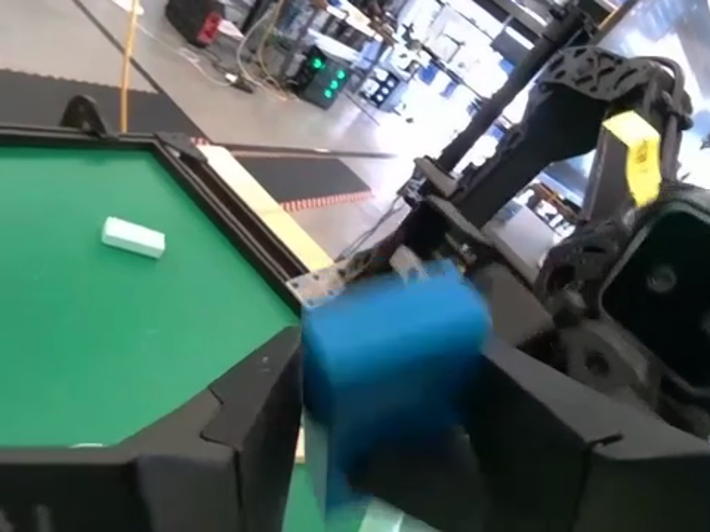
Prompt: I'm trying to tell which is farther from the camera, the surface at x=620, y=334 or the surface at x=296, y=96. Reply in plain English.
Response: Between the surface at x=296, y=96 and the surface at x=620, y=334, the one that lies farther from the camera is the surface at x=296, y=96.

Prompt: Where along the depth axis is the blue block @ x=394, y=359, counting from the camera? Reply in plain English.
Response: The camera depth at the blue block @ x=394, y=359 is 8.3cm.

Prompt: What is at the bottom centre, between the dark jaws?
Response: It is a blurry blue object with a blocky shape.

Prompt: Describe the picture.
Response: A gripper's dark jaws are around a blurry blue object beside a green tabletop, with black robot hardware on the right and a cluttered workshop behind.

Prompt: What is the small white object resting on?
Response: The green surface.

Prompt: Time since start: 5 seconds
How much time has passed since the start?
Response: 5 seconds.

